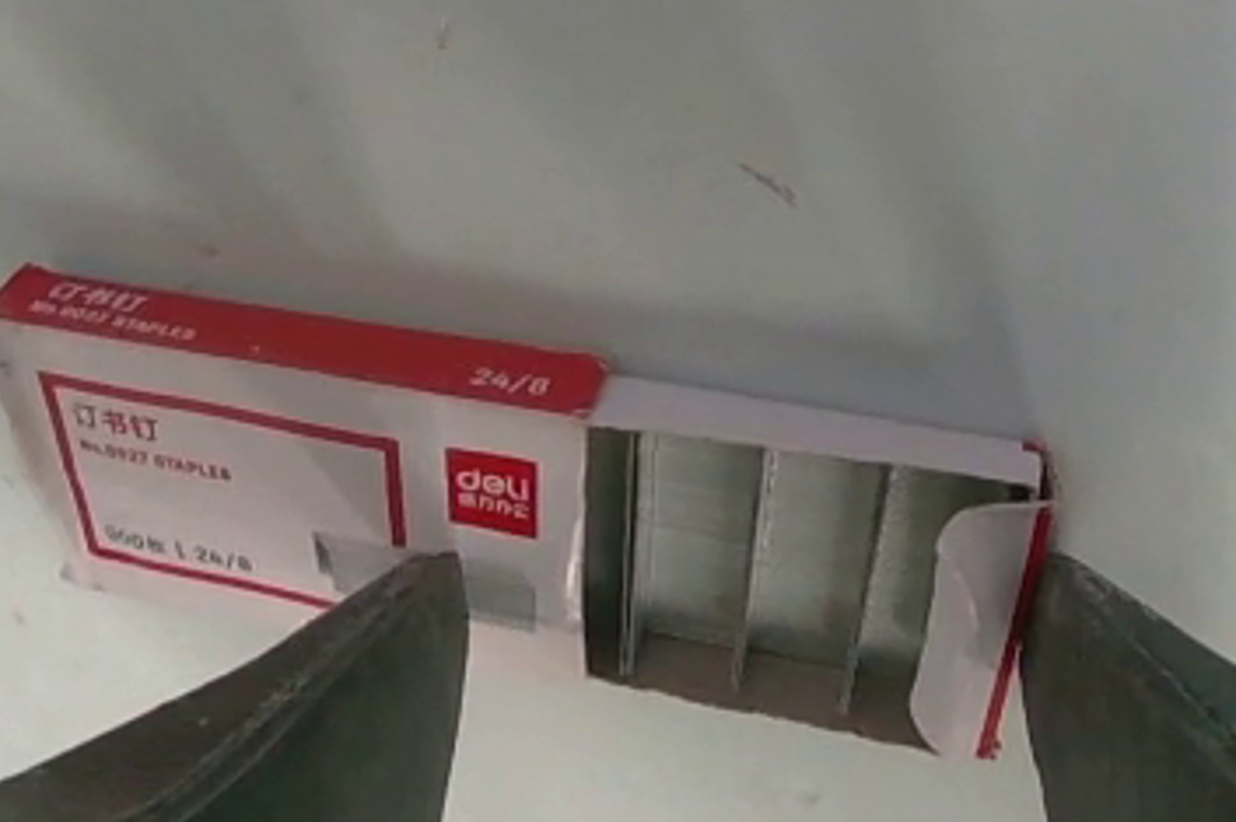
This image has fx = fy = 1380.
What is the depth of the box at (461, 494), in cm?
15.3
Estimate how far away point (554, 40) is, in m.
0.123
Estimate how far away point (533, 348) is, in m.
0.143
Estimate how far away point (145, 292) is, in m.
0.148
